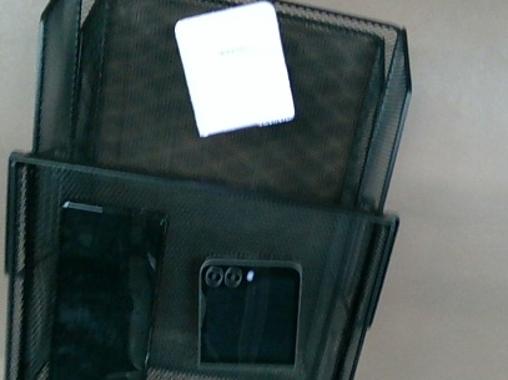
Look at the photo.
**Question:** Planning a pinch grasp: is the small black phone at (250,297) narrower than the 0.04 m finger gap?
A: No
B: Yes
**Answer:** A

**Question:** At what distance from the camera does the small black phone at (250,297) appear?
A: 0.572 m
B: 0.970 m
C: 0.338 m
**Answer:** C

